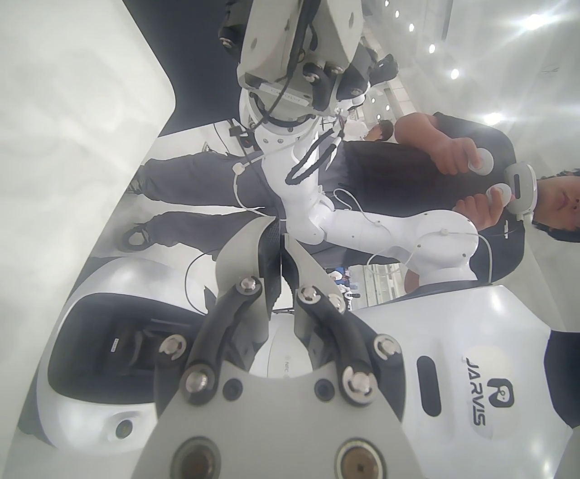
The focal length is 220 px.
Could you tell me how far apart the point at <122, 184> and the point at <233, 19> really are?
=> 0.309 m
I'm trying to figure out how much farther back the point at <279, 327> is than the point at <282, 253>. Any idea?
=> 0.346 m
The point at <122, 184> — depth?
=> 0.317 m
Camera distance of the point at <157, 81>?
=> 0.393 m
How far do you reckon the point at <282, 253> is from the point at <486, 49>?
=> 5.724 m
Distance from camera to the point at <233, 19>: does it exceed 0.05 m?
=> Yes
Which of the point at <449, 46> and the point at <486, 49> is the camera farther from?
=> The point at <449, 46>
